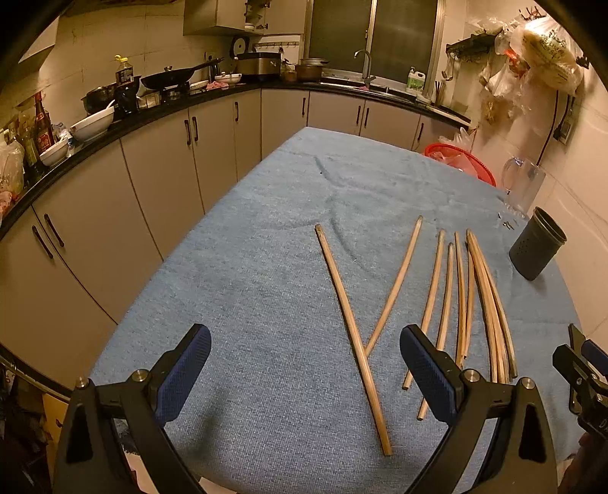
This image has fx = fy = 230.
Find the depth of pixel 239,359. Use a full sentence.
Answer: The image puts pixel 239,359 at a depth of 6.3 inches.
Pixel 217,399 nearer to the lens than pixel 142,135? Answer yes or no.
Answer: yes
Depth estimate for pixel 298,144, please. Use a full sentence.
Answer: The depth of pixel 298,144 is 18.3 inches.
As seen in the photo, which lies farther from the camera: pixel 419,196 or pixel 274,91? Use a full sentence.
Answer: Measured from the camera, the farther of pixel 419,196 and pixel 274,91 is pixel 274,91.
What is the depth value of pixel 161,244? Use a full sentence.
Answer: The distance from the camera to pixel 161,244 is 37.1 inches.
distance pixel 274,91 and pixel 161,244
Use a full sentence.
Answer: Measured point to point, pixel 274,91 and pixel 161,244 are 48.1 inches apart.
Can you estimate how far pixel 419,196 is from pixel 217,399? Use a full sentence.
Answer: From pixel 217,399 to pixel 419,196 it is 15.9 inches.
